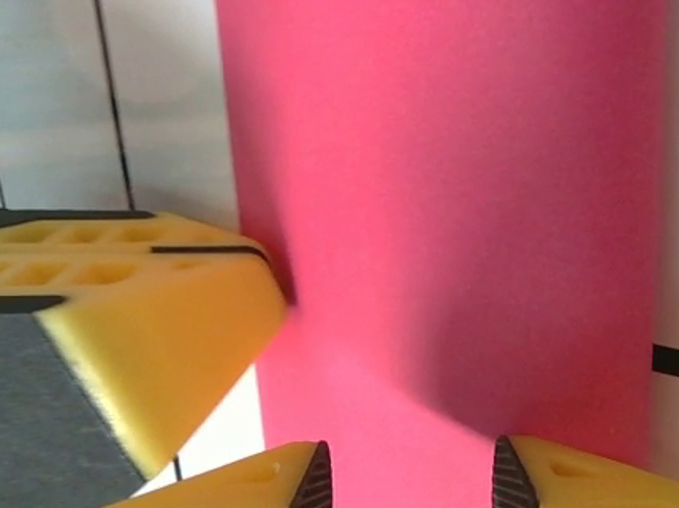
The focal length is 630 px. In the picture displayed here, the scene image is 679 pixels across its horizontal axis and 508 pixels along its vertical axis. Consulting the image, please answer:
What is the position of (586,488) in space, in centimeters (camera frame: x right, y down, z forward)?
(2.9, 2.7, 7.0)

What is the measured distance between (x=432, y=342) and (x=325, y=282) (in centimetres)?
2.6

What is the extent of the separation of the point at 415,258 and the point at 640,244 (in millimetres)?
36

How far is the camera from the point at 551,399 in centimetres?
8.9

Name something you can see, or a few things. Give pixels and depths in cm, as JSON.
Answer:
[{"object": "paper", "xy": [440, 92], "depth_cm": 9.0}]

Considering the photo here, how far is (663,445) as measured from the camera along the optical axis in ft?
0.277

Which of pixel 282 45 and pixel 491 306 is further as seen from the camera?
pixel 282 45

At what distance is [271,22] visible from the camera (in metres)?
0.114

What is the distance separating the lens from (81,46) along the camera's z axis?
17.4cm

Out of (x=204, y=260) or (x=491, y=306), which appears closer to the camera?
(x=491, y=306)

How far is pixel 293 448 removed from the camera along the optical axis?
87 mm

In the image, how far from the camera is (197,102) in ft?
0.468

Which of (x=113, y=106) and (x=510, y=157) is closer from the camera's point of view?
(x=510, y=157)

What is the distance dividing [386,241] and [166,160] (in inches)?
2.96

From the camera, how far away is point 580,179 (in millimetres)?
79

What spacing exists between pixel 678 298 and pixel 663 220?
0.011m

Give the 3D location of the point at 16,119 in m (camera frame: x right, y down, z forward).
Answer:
(-0.107, -0.045, 0.218)

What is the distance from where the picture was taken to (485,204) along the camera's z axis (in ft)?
0.293
